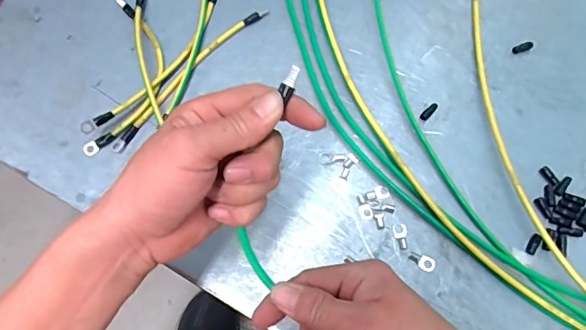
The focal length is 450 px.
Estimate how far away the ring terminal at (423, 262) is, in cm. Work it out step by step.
Edges: (408, 255), (435, 268)
Real size ≈ 2.8 cm
Size in the image = √((435 − 408)² + (268 − 255)²) = 30 px
Depth = focal length × real size / size in the image = 450 × 2.8 / 30 = 42.0 cm
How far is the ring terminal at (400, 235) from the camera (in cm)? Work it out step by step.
Edges: (399, 224), (402, 250)
Real size ≈ 2.5 cm
Size in the image = √((402 − 399)² + (250 − 224)²) = 26 px
Depth = focal length × real size / size in the image = 450 × 2.5 / 26 = 43.3 cm
